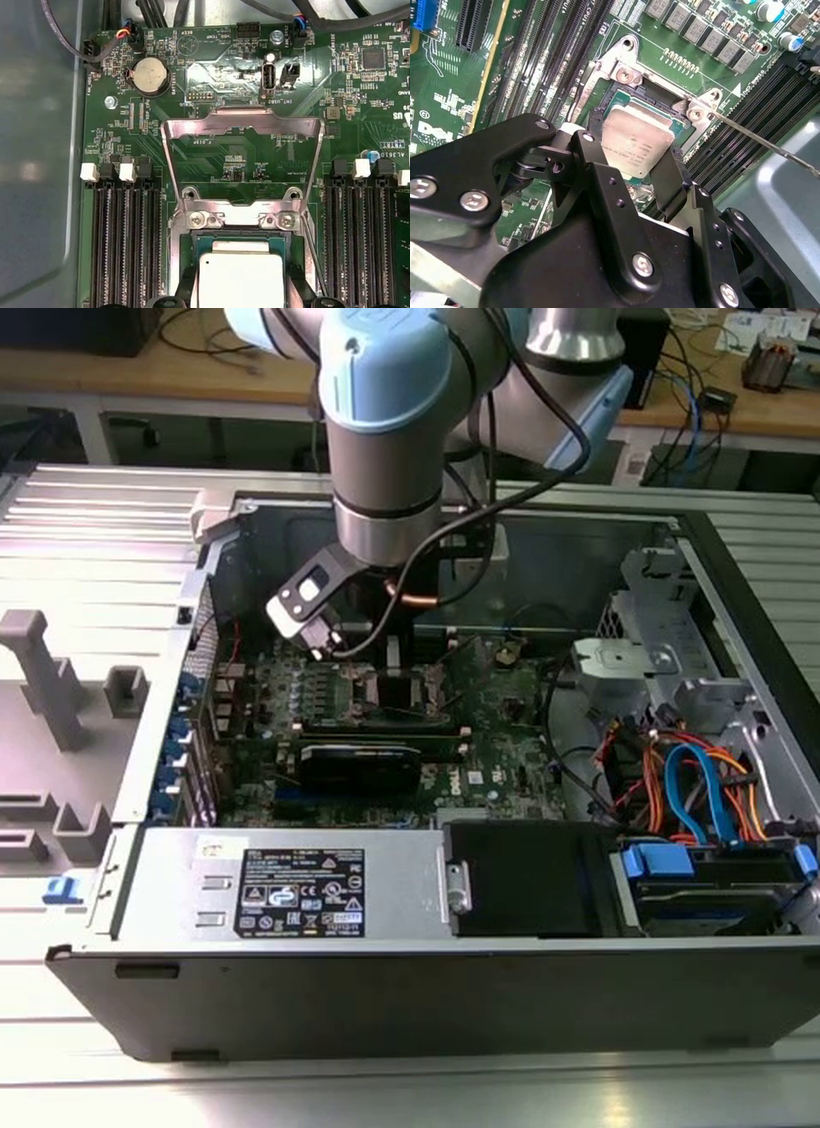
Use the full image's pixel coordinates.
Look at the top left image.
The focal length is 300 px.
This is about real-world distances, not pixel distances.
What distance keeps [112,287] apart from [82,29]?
146 mm

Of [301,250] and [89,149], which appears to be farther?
[89,149]

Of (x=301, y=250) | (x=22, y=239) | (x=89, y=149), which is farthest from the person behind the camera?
(x=89, y=149)

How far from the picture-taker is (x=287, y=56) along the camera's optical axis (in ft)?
0.541

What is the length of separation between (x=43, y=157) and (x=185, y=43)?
3.79 inches

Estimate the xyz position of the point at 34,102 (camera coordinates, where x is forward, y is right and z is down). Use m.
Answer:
(0.142, -0.079, -0.024)

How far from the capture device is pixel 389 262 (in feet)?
0.478

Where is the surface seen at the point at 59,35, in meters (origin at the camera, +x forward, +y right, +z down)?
(0.148, -0.070, -0.058)

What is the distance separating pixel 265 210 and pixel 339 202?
38 millimetres

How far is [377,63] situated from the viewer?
0.158 metres

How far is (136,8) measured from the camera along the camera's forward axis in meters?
0.194

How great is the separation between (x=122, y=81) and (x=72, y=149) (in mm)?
48

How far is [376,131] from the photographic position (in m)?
0.156

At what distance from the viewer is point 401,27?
158 mm

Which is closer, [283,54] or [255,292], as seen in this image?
[255,292]

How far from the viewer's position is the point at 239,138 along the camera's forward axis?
0.165 m

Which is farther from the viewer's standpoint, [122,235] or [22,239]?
[122,235]

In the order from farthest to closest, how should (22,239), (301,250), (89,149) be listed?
(89,149) > (301,250) > (22,239)

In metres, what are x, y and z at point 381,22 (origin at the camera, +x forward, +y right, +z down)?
(0.156, 0.095, -0.071)

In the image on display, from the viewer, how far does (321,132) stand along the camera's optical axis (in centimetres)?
15.8

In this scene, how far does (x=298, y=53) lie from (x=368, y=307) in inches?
5.36

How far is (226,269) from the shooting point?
148 mm

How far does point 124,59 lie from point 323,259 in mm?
155
